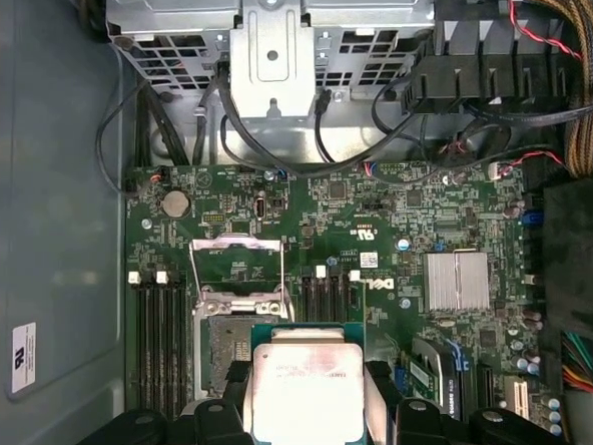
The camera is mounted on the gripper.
In this image, the depth of the cpu cover seen at [235, 244] is roughly 29.6 centimeters.
The depth of pixel [40, 101] is 20.1 centimeters.
Measured point to point, pixel [419, 310] and pixel [149, 330] are 20.2 centimeters apart.
The camera's distance to the green motherboard seen at [370, 208] comes out to 30.2 centimeters.
Going straight from the green motherboard seen at [370, 208] to the cpu cover seen at [235, 244] covers 10.4 centimeters.
